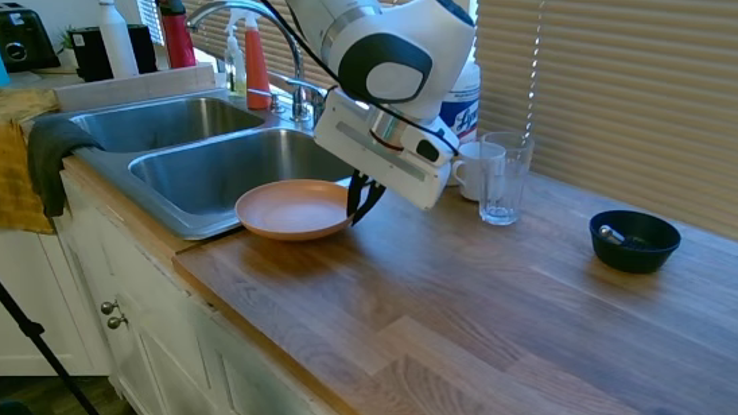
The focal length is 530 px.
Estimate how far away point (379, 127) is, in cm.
67.5
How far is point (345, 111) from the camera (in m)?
0.708
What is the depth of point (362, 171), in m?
0.755
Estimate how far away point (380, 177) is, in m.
0.740
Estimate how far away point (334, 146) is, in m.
0.742
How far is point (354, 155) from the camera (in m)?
0.738
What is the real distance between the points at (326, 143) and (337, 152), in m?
0.020
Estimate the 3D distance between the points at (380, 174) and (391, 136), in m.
0.076
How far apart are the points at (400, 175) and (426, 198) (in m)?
0.047
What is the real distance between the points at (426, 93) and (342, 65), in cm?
12.0
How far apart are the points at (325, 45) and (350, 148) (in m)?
0.177
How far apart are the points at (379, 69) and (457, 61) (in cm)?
10.9
